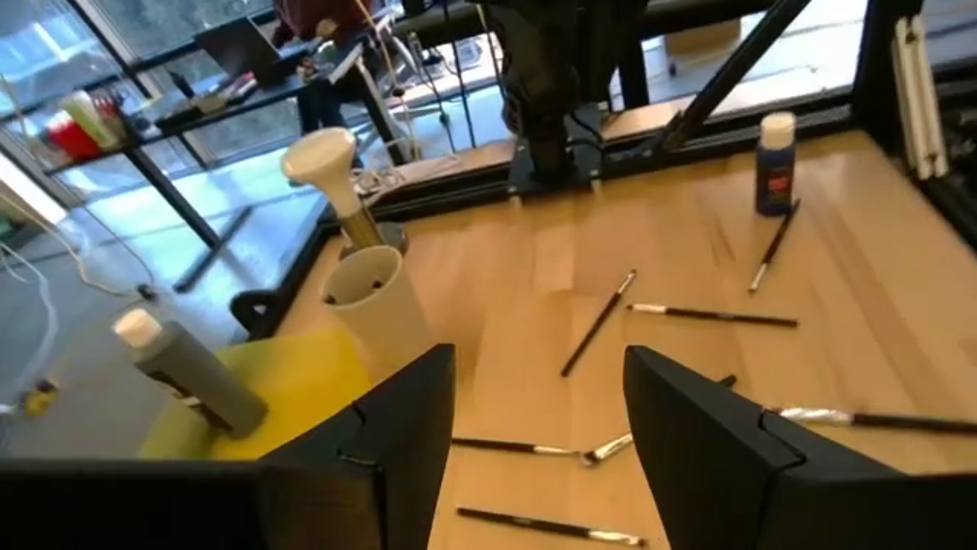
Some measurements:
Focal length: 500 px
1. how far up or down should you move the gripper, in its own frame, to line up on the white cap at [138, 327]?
12.7 cm down
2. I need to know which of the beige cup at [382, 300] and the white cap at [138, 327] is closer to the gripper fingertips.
The beige cup
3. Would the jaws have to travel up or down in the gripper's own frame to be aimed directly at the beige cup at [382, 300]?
Down
